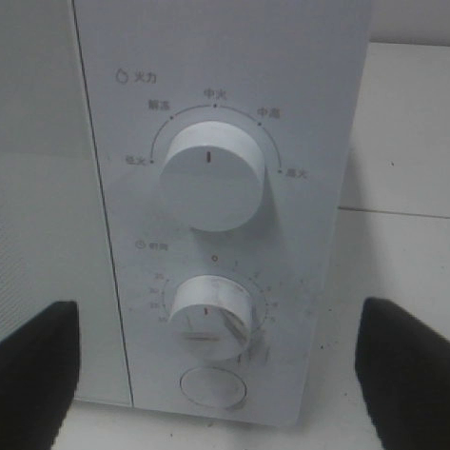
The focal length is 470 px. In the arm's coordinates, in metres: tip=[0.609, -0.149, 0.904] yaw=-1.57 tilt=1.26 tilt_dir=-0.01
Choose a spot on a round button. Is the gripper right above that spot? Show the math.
Round button: pixel (212, 386)
Going straight down, the gripper lands: below the image
Gap right in the image ≈ 0.005 m
Gap up in the image ≈ 0.064 m
Image right, in the arm's axes = (cos(yaw), sin(yaw)) = (cos(-1.57), sin(-1.57)) = (0.001, -1.000)
Image up, in the arm's axes = (-sin(yaw), cos(yaw)) = (1.000, 0.001)
Move = gap right · image right + gap up · image up = 0.005 · (0.001, -1.000) + 0.064 · (1.000, 0.001) = (0.064, -0.005) m
New position = tip + move = (0.609, -0.149) + (0.064, -0.005) = (0.673, -0.154) m
Distance to move = √(0.064² + (-0.005)²) = 0.064 m
Lined up (within 0.02 m)? 0.064 ≥ 0.02, so no
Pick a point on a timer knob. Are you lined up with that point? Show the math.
Timer knob: pixel (212, 320)
Going straight down, the gripper lands: below the image
Gap right in the image ≈ 0.002 m
Gap up in the image ≈ 0.053 m
Image right, in the arm's axes = (cos(yaw), sin(yaw)) = (cos(-1.57), sin(-1.57)) = (0.001, -1.000)
Image up, in the arm's axes = (-sin(yaw), cos(yaw)) = (1.000, 0.001)
Move = gap right · image right + gap up · image up = 0.002 · (0.001, -1.000) + 0.053 · (1.000, 0.001) = (0.053, -0.002) m
New position = tip + move = (0.609, -0.149) + (0.053, -0.002) = (0.662, -0.151) m
Distance to move = √(0.053² + (-0.002)²) = 0.053 m
Lined up (within 0.02 m)? 0.053 ≥ 0.02, so no
